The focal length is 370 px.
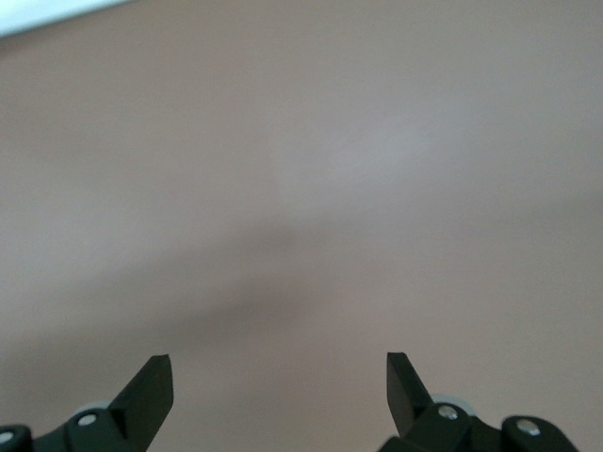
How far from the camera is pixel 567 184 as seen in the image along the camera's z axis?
458 mm

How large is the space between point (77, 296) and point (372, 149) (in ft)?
1.463

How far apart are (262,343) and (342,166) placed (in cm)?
26.0

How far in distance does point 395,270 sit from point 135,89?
415mm

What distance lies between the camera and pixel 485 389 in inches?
19.21

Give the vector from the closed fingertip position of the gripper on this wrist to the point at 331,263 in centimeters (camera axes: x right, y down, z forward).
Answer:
(4.7, -1.3, 31.8)

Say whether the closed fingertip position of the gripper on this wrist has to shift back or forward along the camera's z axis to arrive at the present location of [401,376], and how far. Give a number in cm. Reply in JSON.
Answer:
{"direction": "back", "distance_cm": 3.6}

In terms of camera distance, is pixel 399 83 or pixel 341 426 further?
pixel 341 426

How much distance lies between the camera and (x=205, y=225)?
1.587ft

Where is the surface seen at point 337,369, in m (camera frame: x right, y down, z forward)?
(0.046, 0.193, 0.494)

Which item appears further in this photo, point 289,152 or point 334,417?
point 334,417

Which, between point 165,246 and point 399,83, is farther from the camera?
point 165,246

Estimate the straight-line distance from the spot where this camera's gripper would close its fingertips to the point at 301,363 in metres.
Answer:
0.355

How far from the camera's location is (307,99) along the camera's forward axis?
18.26 inches

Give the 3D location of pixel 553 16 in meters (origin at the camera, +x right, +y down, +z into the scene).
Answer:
(0.303, -0.256, 0.439)

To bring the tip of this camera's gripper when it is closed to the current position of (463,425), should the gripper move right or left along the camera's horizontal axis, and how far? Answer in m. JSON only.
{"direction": "right", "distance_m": 0.054}

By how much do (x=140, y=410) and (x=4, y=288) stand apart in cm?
52.0

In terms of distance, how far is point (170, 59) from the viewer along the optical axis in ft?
1.536

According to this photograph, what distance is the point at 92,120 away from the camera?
18.90 inches

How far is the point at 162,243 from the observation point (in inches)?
19.23

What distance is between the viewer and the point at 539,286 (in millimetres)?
473

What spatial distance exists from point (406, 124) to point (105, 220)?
41.8 centimetres

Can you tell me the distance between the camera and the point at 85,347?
0.505m

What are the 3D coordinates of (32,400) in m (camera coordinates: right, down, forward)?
(-0.380, 0.242, 0.506)

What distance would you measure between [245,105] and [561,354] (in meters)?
0.529
